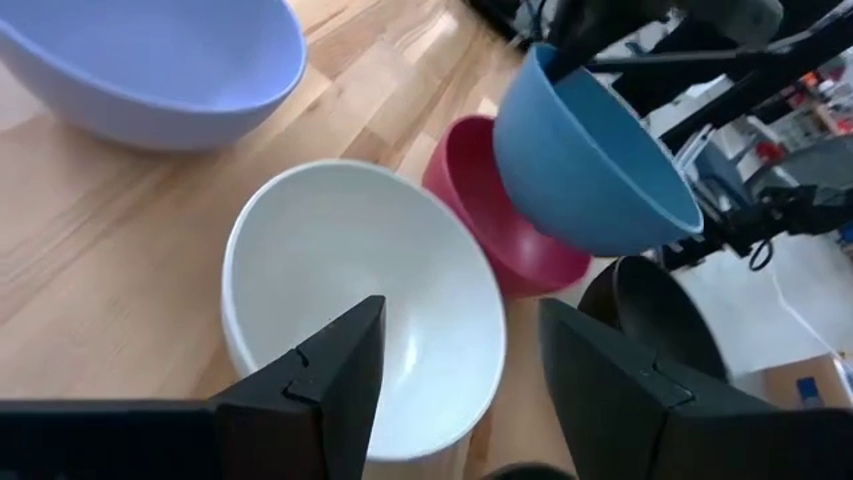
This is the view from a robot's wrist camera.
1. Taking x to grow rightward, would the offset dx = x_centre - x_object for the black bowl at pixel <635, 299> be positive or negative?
negative
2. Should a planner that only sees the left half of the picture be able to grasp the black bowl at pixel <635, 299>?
no
